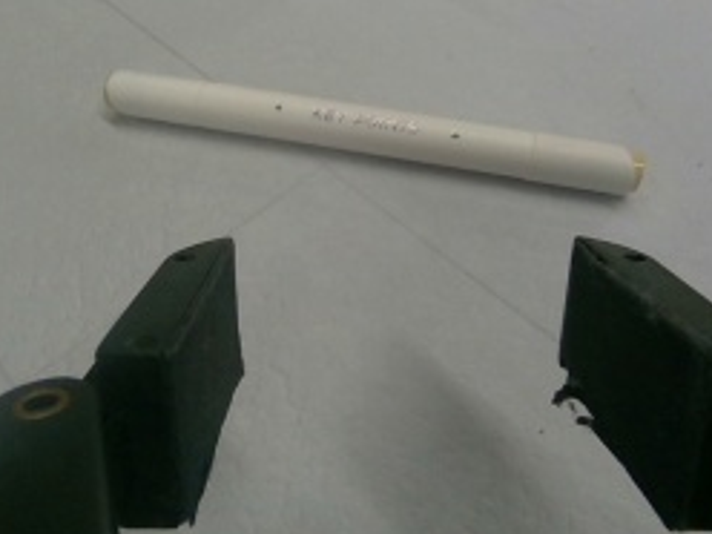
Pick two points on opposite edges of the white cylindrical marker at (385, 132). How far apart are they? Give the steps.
Physical span ~ 14.5 cm
Opposite edges: (106, 88), (642, 174)
Span in the image = sqrt((642 - 106)**2 + (174 - 88)**2) = 543 px
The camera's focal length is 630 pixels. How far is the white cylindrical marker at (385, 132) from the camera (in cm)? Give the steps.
Distance = focal length * physical span / span in the image = 630 * 14.5 / 543 = 16.8 cm
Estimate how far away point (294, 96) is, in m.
0.17
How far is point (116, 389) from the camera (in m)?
0.07
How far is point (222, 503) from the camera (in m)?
0.12
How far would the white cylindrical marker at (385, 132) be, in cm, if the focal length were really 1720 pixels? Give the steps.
Distance = focal length * physical span / span in the image = 1720 * 14.5 / 543 = 45.9 cm
